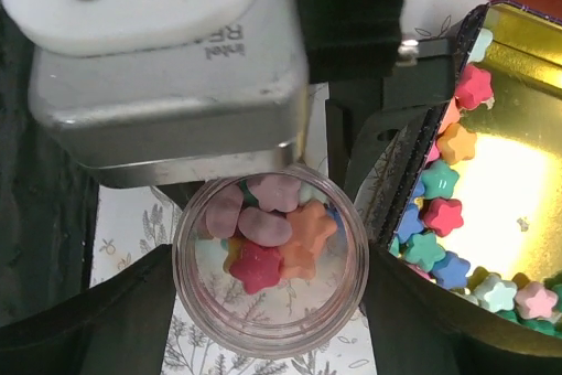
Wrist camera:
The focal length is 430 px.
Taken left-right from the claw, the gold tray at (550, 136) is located 16.8 cm to the right.
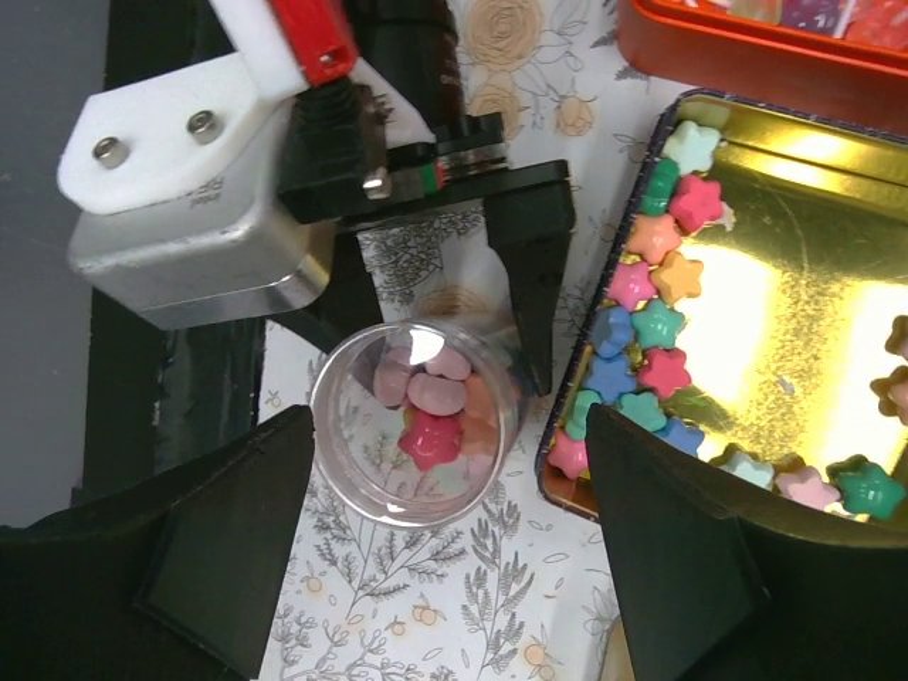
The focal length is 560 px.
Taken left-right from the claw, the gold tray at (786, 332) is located 15.0 cm to the right.
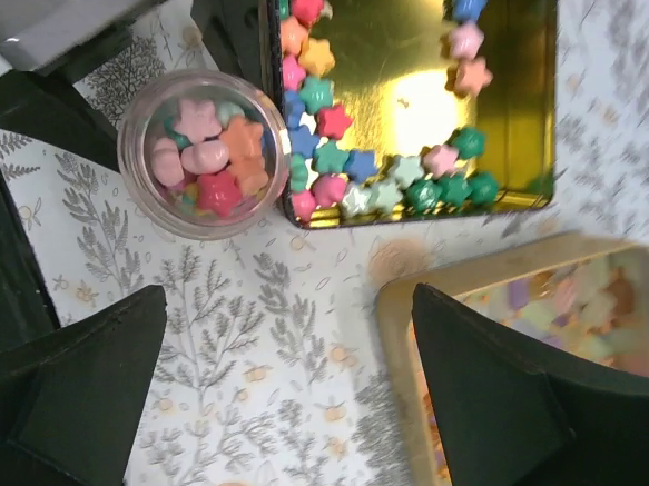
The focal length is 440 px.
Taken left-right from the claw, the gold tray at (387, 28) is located 6.4 cm to the right.
